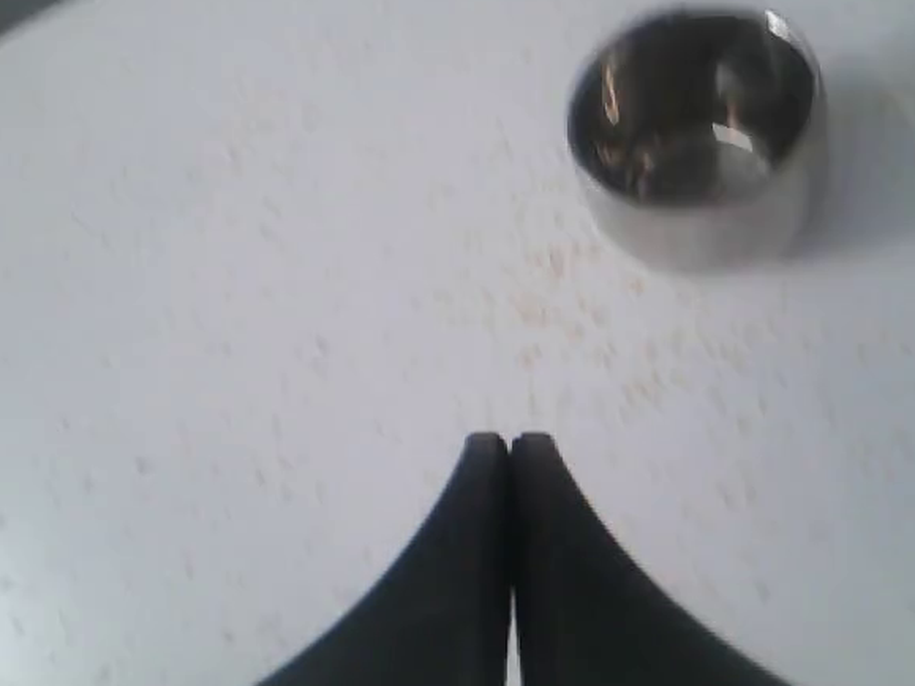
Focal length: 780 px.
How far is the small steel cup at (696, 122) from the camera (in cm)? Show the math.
True span: about 8.3 cm
Opposite edges: (696, 10), (696, 269)
Span in the image = 269 - 10 = 259 px
Depth = focal length * true span / span in the image = 780 * 8.3 / 259 = 25.0 cm
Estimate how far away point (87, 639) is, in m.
0.307
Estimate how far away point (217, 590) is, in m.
0.294
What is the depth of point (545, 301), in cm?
28.6
